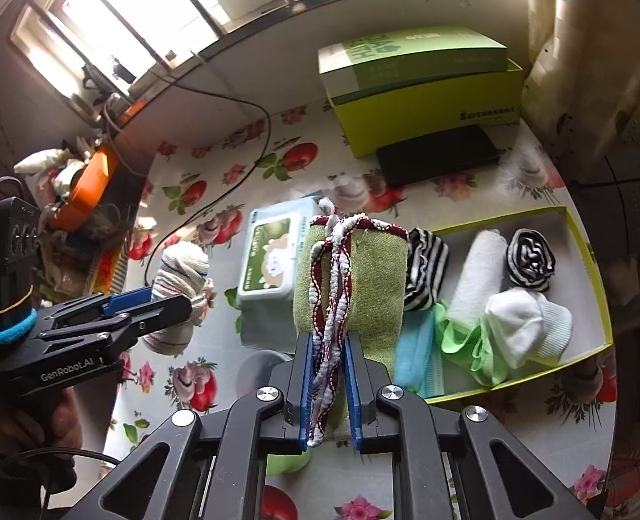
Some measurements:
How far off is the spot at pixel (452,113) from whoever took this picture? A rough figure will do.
Roughly 12 inches from the viewpoint.
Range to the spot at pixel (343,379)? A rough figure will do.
Estimated at 4 inches.
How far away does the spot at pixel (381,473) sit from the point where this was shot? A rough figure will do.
Roughly 8 inches.
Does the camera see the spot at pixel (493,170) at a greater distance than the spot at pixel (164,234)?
no
